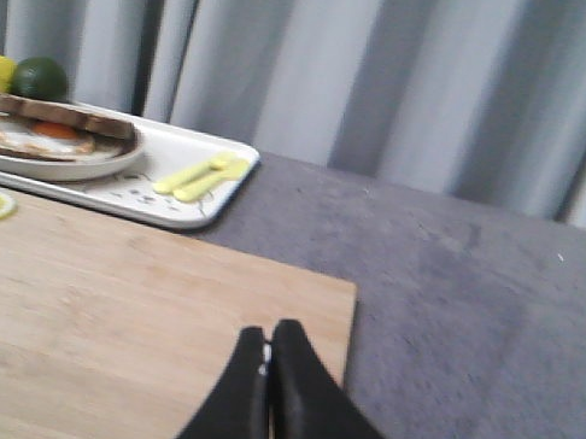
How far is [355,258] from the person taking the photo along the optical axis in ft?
1.80

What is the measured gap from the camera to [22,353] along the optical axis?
0.32m

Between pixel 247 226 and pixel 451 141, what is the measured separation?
34.1 centimetres

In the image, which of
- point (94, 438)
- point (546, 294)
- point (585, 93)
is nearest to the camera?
point (94, 438)

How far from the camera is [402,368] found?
40.6 centimetres

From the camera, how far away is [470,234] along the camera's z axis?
670mm

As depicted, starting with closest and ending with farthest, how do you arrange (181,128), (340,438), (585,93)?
(340,438), (585,93), (181,128)

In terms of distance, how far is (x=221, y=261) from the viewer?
0.45 metres

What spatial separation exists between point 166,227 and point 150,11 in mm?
395

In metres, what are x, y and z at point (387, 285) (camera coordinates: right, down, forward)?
(0.081, 0.056, 0.514)

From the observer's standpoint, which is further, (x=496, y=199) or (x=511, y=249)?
(x=496, y=199)

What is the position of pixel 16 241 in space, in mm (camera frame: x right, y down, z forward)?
(-196, 16, 414)

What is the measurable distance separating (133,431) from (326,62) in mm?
585

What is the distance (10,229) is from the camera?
427 millimetres

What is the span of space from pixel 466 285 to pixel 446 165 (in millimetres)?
273

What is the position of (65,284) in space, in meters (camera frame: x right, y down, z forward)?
(-0.147, 0.042, 0.381)

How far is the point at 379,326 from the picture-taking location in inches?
17.64

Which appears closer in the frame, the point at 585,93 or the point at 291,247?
the point at 291,247

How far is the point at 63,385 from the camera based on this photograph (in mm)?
300

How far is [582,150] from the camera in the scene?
2.455 feet

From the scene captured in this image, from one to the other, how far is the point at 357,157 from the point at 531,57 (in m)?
0.24

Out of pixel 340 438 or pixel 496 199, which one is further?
pixel 496 199

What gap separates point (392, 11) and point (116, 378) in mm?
581
